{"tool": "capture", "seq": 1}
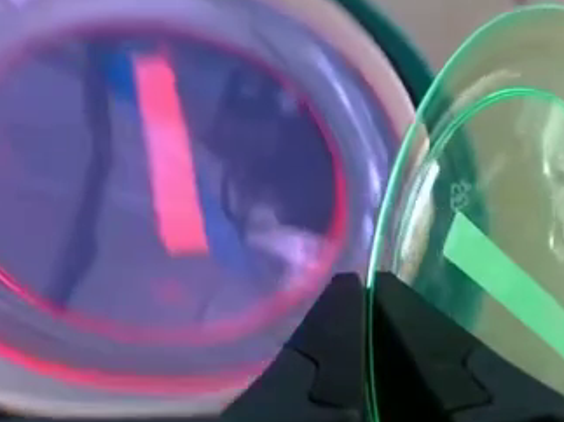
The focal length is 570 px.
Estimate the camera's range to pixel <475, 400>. 6.1 cm
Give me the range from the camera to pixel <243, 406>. 6.0 cm
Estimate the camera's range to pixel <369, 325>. 8.8 cm
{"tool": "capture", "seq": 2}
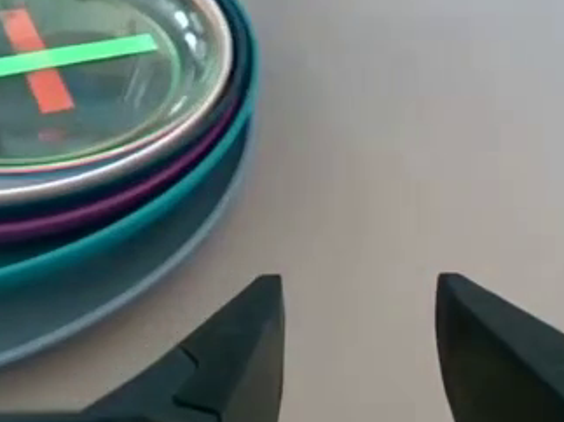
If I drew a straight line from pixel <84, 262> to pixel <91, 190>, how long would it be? 2.7 cm
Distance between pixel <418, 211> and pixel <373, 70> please 10.8 cm
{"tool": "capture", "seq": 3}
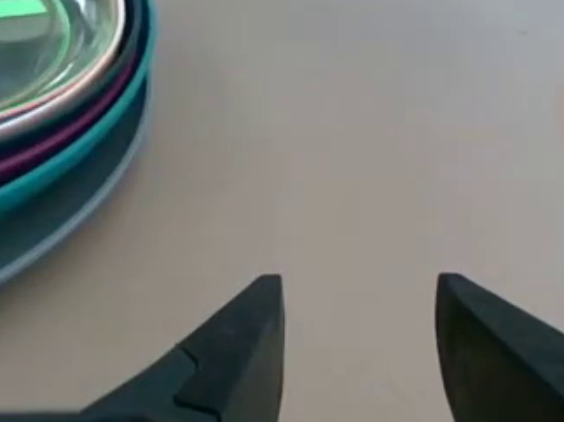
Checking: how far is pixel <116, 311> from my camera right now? 20.1 cm
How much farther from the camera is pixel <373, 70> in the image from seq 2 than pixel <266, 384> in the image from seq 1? 26.4 cm
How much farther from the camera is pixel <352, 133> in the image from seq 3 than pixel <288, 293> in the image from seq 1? 13.2 cm
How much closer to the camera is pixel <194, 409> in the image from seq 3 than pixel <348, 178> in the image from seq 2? 20.9 cm
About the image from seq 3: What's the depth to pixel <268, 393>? 8.7 cm
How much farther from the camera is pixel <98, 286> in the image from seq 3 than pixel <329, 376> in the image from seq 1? 14.0 cm
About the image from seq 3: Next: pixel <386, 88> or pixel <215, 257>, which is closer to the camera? pixel <215, 257>
